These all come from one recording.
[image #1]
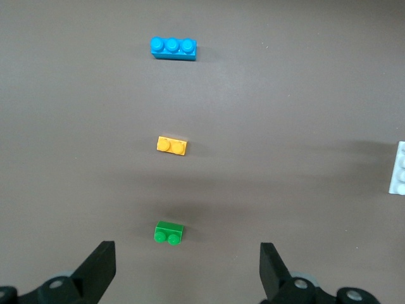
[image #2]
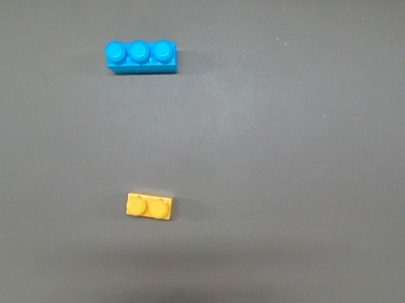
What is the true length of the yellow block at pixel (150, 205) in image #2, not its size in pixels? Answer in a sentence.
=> Along its longest axis, the yellow block at pixel (150, 205) in image #2 measures 6.5 cm.
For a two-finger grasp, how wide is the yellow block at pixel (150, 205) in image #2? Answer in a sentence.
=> A grasp on the yellow block at pixel (150, 205) in image #2 requires a jaw opening of about 3.4 cm.
